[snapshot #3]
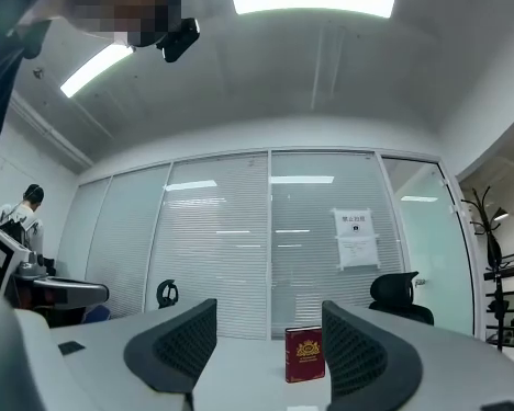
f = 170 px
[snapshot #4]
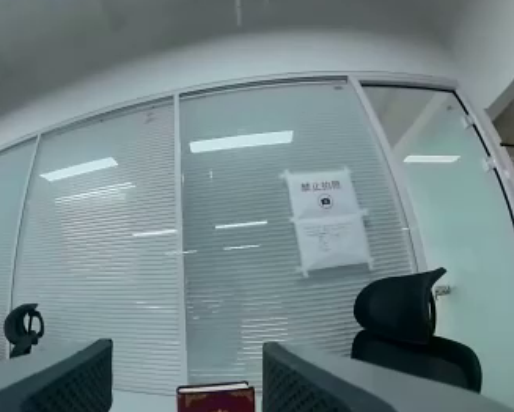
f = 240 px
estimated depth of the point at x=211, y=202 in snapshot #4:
1.1 m
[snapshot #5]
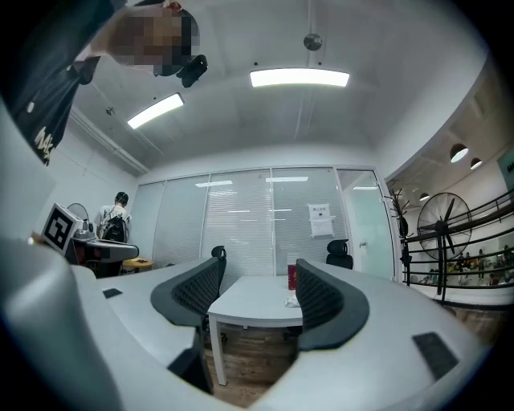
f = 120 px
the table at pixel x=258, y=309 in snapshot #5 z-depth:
0.6 m
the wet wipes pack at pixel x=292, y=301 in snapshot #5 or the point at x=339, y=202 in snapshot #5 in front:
the wet wipes pack at pixel x=292, y=301 in snapshot #5
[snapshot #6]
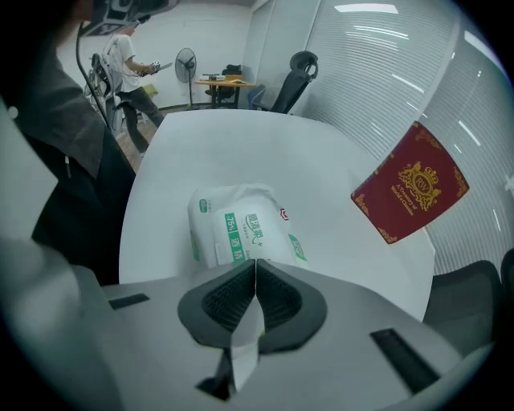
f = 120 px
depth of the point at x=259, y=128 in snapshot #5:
2.3 m
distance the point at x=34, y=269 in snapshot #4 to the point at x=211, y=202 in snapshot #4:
1.1 m
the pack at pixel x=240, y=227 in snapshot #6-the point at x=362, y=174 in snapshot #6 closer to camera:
the pack at pixel x=240, y=227 in snapshot #6
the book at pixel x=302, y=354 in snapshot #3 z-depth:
0.5 m
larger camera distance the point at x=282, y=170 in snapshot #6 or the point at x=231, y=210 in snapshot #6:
the point at x=282, y=170 in snapshot #6
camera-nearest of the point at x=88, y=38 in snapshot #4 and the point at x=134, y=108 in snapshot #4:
the point at x=134, y=108 in snapshot #4
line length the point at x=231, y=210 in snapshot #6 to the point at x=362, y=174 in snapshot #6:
0.5 m
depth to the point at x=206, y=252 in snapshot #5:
1.6 m
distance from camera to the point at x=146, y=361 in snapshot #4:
0.8 m
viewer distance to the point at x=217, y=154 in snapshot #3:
1.7 m
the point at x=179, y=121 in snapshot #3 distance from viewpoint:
2.1 m
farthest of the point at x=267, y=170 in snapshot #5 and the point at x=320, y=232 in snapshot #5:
the point at x=267, y=170 in snapshot #5
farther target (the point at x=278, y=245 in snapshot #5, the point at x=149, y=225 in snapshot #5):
the point at x=149, y=225 in snapshot #5
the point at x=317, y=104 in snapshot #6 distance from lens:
0.8 m
